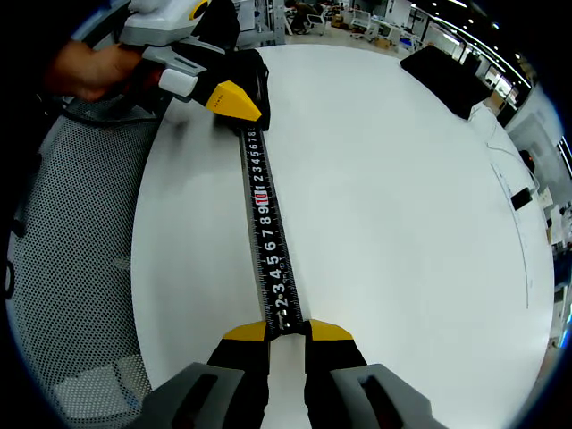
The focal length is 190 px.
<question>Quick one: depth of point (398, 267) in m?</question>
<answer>Somewhere near 0.139m.</answer>
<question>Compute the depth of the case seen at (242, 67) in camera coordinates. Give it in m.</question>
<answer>Maybe 0.135m.</answer>
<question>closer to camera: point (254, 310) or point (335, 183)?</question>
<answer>That's point (254, 310).</answer>
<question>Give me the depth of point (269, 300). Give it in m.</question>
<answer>Somewhere near 0.108m.</answer>
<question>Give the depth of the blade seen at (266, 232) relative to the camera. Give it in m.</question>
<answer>Close to 0.126m.</answer>
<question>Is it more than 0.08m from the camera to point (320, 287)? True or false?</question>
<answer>true</answer>
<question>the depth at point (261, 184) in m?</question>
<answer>Somewhere near 0.142m.</answer>
